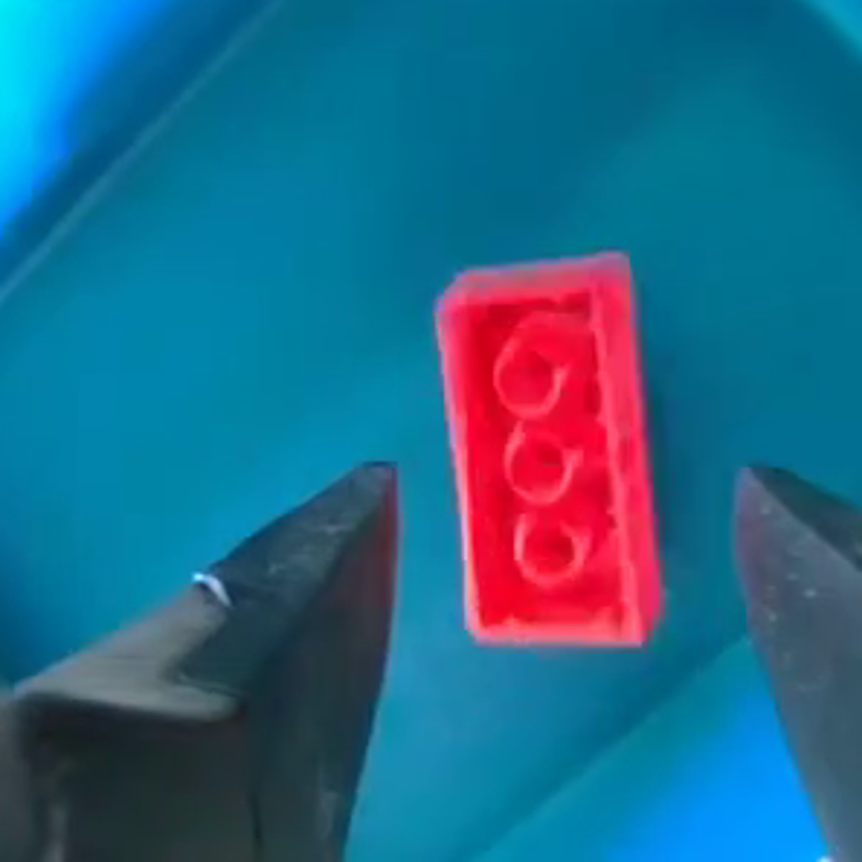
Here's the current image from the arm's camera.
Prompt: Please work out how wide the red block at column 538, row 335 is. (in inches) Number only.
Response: 1.3

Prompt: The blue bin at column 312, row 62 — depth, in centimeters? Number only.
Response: 20.5

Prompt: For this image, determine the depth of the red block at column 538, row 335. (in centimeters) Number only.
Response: 16.7

